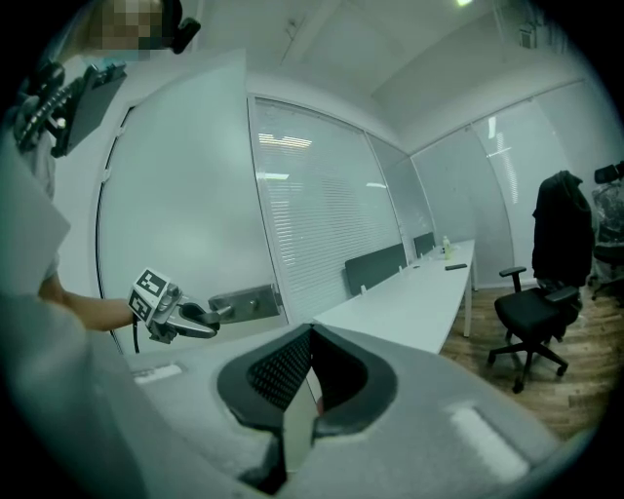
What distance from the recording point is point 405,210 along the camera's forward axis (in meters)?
1.46

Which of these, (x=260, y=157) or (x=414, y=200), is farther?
(x=414, y=200)

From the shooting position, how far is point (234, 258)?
0.62 m

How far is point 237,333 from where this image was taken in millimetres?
571

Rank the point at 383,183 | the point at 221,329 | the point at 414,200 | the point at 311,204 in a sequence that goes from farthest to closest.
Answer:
the point at 414,200, the point at 383,183, the point at 311,204, the point at 221,329

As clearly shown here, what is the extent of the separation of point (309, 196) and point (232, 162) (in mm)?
480

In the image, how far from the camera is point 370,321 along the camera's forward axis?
567 millimetres

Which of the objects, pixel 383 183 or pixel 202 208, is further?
pixel 383 183

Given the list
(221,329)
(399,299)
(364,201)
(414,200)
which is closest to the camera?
(221,329)

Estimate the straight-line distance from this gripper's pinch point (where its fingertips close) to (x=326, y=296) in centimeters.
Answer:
75.4

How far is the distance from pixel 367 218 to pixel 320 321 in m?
0.83

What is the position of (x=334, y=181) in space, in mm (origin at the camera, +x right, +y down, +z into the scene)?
(137, -509, 998)

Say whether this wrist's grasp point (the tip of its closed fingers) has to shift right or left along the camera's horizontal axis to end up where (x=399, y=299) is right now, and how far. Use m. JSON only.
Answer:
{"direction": "right", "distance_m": 0.436}

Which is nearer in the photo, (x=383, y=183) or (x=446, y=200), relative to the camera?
(x=383, y=183)

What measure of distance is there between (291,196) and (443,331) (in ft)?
3.01

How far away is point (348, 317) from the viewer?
657mm

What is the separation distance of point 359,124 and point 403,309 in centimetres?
188.1

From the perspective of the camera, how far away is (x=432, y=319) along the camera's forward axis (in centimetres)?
43.0

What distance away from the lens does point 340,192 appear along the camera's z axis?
3.312ft

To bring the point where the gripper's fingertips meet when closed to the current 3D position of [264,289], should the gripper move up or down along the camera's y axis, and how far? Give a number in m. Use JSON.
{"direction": "down", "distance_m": 0.029}

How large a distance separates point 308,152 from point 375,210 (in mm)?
712

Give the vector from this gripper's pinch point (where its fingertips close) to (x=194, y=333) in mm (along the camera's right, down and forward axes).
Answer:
(-233, 109, 112)

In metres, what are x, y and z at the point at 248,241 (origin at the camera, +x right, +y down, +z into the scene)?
(-0.321, -0.051, 0.658)

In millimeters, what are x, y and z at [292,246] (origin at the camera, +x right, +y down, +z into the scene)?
(-127, -31, 771)

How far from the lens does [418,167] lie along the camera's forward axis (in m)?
1.87

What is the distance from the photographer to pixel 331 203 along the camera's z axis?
95.3cm

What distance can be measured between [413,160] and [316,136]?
1.92m
